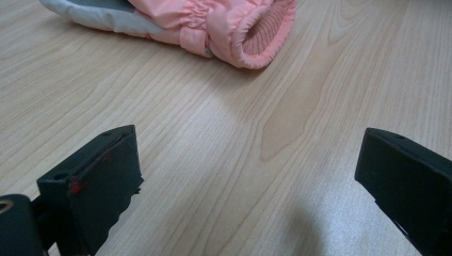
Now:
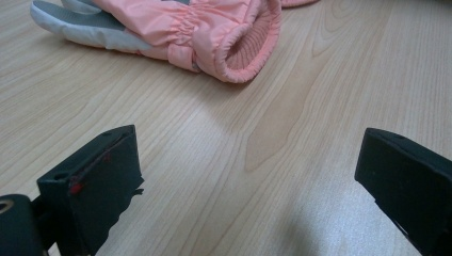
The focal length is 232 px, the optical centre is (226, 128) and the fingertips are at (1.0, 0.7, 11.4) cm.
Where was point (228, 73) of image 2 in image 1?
[244, 57]
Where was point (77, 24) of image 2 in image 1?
[84, 4]
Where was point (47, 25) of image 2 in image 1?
[53, 5]
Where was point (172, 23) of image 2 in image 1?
[185, 5]
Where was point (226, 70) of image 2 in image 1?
[242, 55]
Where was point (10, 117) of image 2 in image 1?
[16, 101]
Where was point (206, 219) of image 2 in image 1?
[221, 208]
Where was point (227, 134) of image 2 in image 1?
[242, 122]
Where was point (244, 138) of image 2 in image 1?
[260, 125]
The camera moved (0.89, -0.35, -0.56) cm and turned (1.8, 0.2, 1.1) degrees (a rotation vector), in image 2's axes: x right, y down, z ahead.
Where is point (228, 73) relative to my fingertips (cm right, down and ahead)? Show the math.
In image 1: (244, 57)
Lens distortion: small
Corrected for the turn = (244, 57) rotated by (-1.8, -0.2, -1.1) degrees = (242, 65)
Disparity in x = 242 − 228 = 14 px
Pixels from centre = 242 − 226 = 16 px
Depth = (focal length × move right − pixels from centre × move ahead) ÷ disparity = (232 × 0.89 − 16 × (-0.56)) ÷ 14 = (206.48 − (-8.96)) ÷ 14 = 215.44 ÷ 14 = 15.4 cm
Right of the camera = (x − centre x) × depth ÷ focal length = (228 − 226) × 15.4 ÷ 232 = 0.1 cm
Down from the camera = (y − centre y) × depth ÷ focal length = (73 − 128) × 15.4 ÷ 232 = -3.7 cm
From the fingertips = (right, down, depth) − fingertips = (0.1, -3.7, 15.4) − (1.0, 0.7, 11.4) = (-0.9, -4.4, 4.0) cm
If I closed now, would that point be between the fingertips? no
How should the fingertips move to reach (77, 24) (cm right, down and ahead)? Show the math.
In image 1: (84, 4)
Lens distortion: small
Corrected for the turn = (84, 4) rotated by (-1.8, -0.2, -1.1) degrees = (83, 16)
Disparity in y = 16 − 24 = -8 px, too small to triangulate
Estimated depth ≈ 19.6 cm
Right of the camera ≈ -12.7 cm
Down from the camera ≈ -8.9 cm
From the fingertips = (right, down, depth) − fingertips = (-12.7, -8.9, 19.6) − (1.0, 0.7, 11.4) = (-13.7, -9.6, 8.2) cm
If I closed now, would that point be between the fingertips? no
